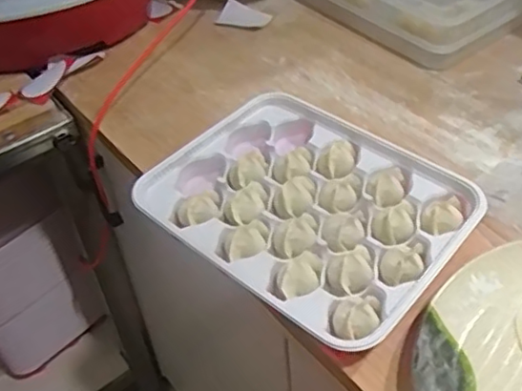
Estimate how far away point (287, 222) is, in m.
0.560
